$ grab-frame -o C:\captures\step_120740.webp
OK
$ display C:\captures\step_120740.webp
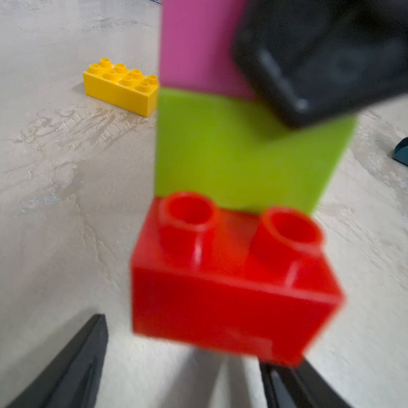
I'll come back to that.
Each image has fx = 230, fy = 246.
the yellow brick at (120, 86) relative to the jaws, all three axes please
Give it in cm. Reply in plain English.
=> The move is 5.4 centimeters left, 7.9 centimeters up and 15.4 centimeters forward.
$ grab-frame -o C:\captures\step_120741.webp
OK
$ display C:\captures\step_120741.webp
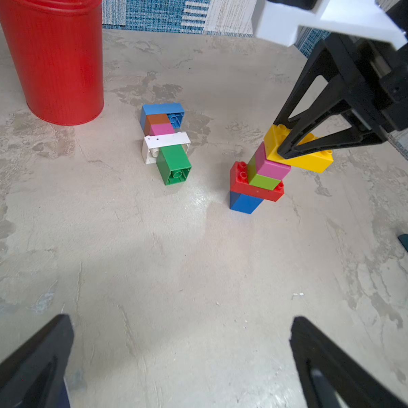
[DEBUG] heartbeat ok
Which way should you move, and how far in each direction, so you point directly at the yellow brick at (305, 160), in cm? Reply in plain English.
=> Jog 12.8 centimeters right and 1.2 centimeters up.
